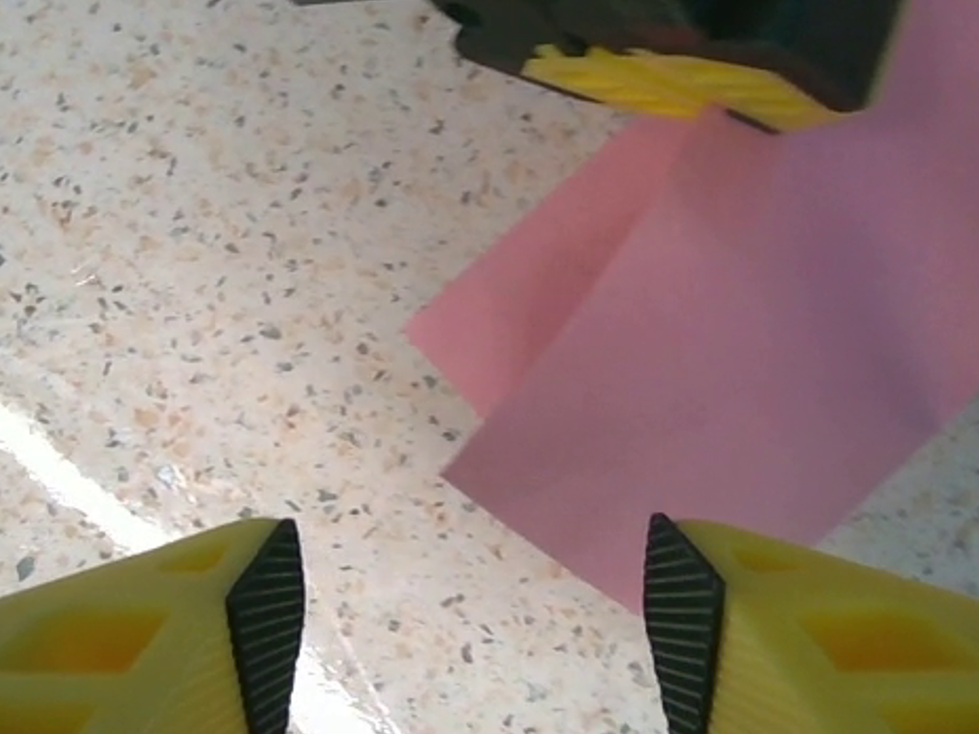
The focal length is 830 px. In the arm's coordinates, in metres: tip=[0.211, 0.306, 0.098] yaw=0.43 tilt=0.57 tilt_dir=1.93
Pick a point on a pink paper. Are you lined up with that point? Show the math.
Pink paper: pixel (819, 292)
Where the gripper would land: (456, 457)
Offset right in the picture ≈ 0.082 m
Offset up in the picture ≈ 0.036 m
Picture right, in the arm's axes = (cos(yaw), sin(yaw)) = (cos(0.43), sin(0.43)) = (0.909, 0.417)
Picture up, in the arm's axes = (-sin(yaw), cos(yaw)) = (-0.417, 0.909)
Move = offset right · picture right + offset up · picture up = 0.082 · (0.909, 0.417) + 0.036 · (-0.417, 0.909) = (0.060, 0.067) m
Target = tip + move = (0.211, 0.306) + (0.060, 0.067) = (0.271, 0.373) m
Length of the move = √(0.060² + 0.067²) = 0.090 m
Lined up (within 0.02 m)? 0.090 ≥ 0.02, so no
